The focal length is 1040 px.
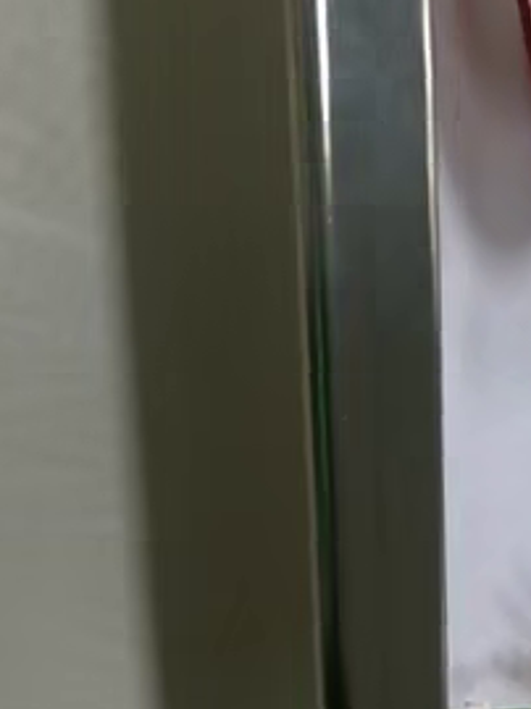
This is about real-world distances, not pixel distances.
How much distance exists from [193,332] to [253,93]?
26 mm

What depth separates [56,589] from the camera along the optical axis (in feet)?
0.358

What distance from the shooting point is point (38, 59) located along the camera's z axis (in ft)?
0.354

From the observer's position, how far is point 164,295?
4.50 inches

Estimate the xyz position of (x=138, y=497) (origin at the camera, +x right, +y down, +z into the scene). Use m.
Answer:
(-0.014, 0.016, 0.113)

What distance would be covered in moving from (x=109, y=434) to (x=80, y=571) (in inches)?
0.60

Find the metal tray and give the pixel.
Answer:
(369, 361)

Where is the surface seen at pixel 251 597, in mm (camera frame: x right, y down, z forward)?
(-2, 28, 119)

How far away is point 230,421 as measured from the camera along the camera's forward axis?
0.386ft

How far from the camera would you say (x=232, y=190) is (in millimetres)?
117

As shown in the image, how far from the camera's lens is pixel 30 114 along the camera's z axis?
0.353ft

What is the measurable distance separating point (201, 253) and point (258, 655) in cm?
4.7

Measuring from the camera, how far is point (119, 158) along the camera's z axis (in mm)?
112

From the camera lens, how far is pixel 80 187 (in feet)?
0.361
